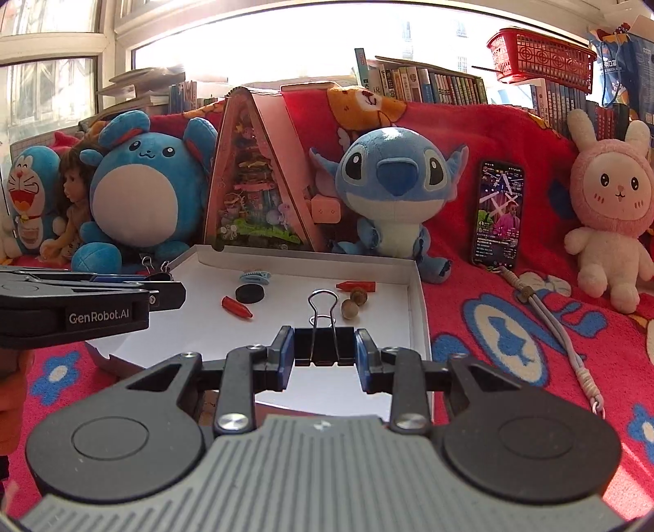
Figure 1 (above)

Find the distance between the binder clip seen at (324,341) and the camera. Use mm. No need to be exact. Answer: 139 mm
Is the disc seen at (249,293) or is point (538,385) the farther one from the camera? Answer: the disc seen at (249,293)
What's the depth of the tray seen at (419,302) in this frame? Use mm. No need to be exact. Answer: 281 mm
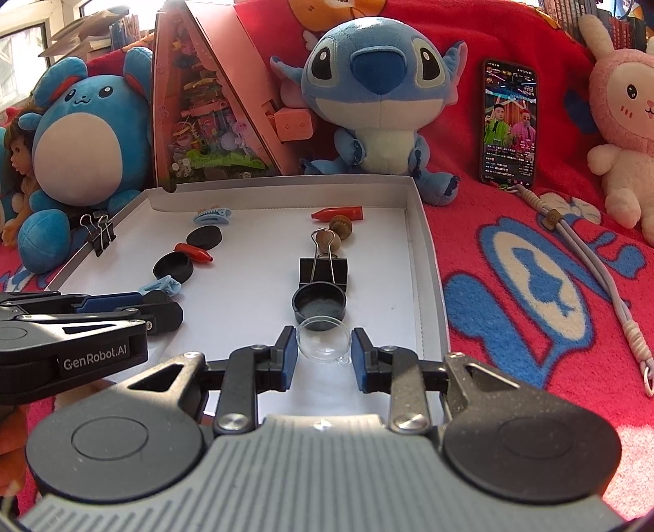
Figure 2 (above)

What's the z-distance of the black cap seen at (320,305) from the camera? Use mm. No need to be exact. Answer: 192 mm
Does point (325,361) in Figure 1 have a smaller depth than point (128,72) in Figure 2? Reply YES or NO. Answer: YES
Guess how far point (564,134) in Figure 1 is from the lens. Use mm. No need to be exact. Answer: 361 mm
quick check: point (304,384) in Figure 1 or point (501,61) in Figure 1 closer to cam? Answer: point (304,384) in Figure 1
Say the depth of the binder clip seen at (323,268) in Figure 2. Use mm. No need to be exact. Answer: 206 mm
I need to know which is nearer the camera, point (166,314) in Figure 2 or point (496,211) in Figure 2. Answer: point (166,314) in Figure 2
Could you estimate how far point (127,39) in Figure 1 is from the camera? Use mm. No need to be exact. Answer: 591 mm
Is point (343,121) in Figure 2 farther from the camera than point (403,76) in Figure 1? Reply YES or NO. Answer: NO
